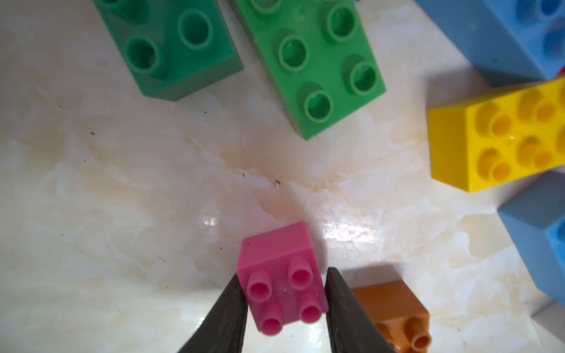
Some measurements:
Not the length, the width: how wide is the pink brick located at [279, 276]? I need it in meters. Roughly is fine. 0.03
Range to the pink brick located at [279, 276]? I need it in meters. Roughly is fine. 0.08
